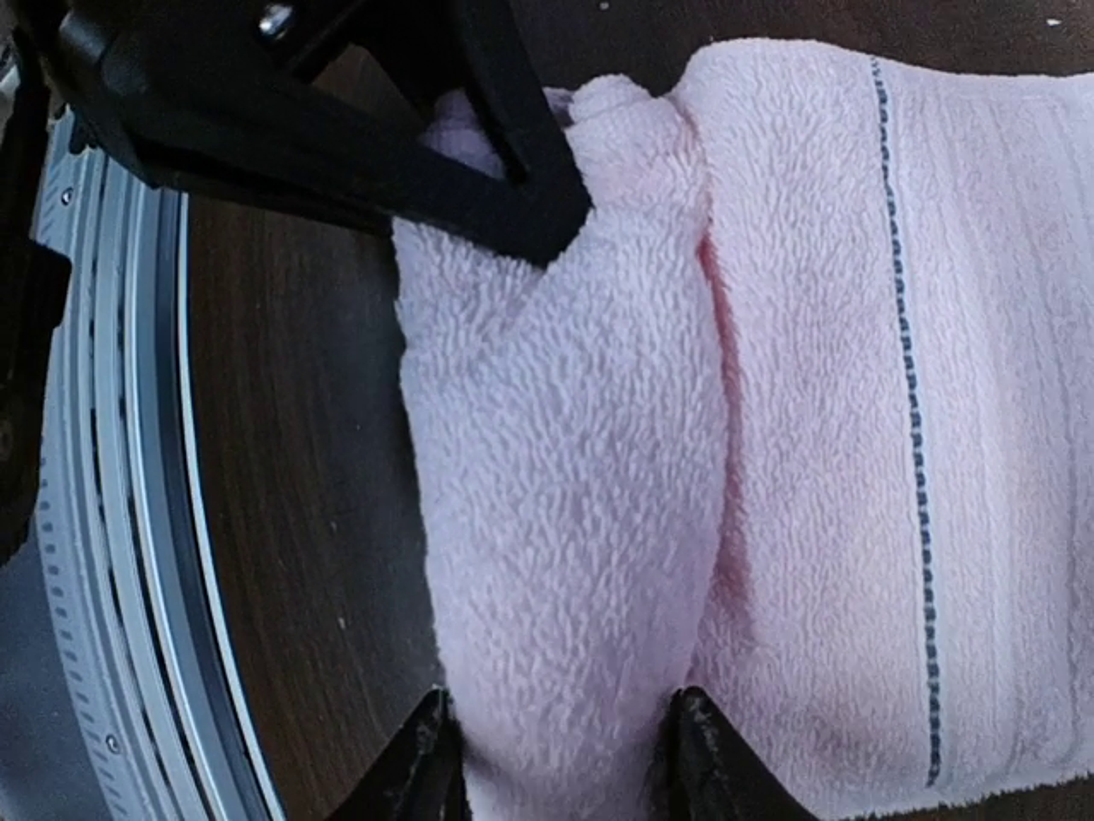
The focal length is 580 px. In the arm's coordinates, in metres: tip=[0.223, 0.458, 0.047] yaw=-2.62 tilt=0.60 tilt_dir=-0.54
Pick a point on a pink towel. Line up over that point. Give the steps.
Pink towel: at (879, 539)
Where the gripper would land: (564, 717)
Gap right in the picture ≈ 0.057 m
Gap up in the picture ≈ 0.029 m
Picture right, in the arm's axes = (cos(yaw), sin(yaw)) = (cos(-2.62), sin(-2.62)) = (-0.867, -0.498)
Picture up, in the arm's axes = (-sin(yaw), cos(yaw)) = (0.498, -0.867)
Move = gap right × picture right + gap up × picture up = 0.057 × (-0.867, -0.498) + 0.029 × (0.498, -0.867) = (-0.035, -0.054) m
New position = tip + move = (0.223, 0.458) + (-0.035, -0.054) = (0.188, 0.404) m
Distance to move = √((-0.035)² + (-0.054)²) = 0.064 m
Lined up already (within 0.02 m)? 0.064 ≥ 0.02, so no
